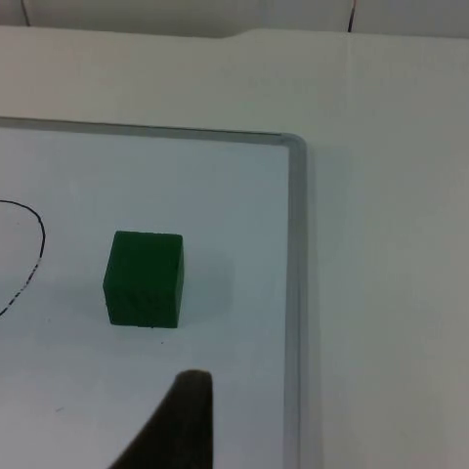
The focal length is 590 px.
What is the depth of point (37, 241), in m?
0.486
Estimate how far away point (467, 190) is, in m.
0.540
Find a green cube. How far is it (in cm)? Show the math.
Location: (144, 278)
Endpoints: (140, 327), (146, 232)
Size in the image = √((146 - 140)² + (327 - 232)²) = 95 px
Physical size ≈ 6.9 cm
Depth = focal length · physical size / size in the image = 590 · 6.9 / 95 = 42.9 cm
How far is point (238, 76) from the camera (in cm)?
65.1
